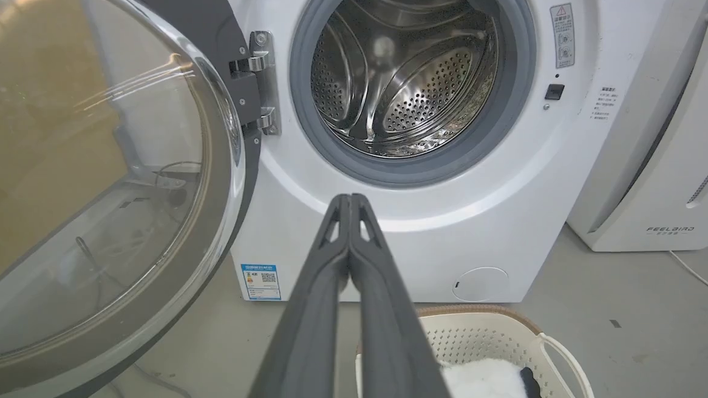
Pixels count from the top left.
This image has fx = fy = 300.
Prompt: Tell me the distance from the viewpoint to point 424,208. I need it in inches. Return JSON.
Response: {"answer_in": 20.5}

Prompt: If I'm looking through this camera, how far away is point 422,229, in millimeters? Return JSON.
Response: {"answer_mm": 527}

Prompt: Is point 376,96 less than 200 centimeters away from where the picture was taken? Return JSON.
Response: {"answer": true}

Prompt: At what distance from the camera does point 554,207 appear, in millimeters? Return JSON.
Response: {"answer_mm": 500}

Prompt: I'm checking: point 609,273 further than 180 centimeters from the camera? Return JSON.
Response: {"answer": false}

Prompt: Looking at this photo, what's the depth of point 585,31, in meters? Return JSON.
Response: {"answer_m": 0.358}

